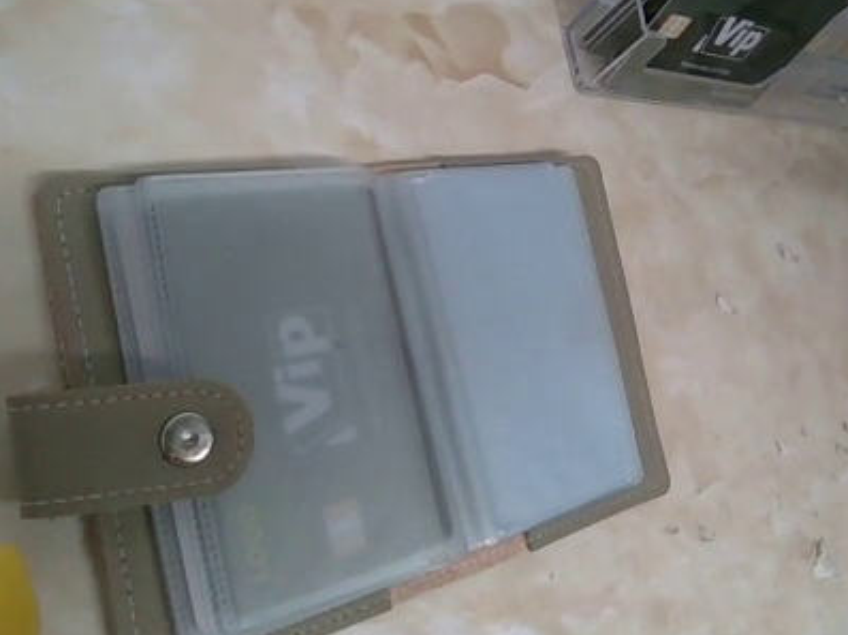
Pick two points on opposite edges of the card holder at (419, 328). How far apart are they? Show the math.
Physical size: about 10.2 cm
Edge pixels: (273, 169), (372, 614)
Size in pixels = sqrt((372 - 273)^2 + (614 - 169)^2) = 456 px
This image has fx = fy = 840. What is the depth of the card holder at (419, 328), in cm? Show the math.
Depth = focal length * physical size / size in pixels = 840 * 10.2 / 456 = 18.8 cm
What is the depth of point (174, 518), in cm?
16.0
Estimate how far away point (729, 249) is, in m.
0.31
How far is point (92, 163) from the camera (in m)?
0.18
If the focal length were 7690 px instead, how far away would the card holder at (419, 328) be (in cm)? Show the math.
Depth = focal length * physical size / size in pixels = 7690 * 10.2 / 456 = 172.0 cm
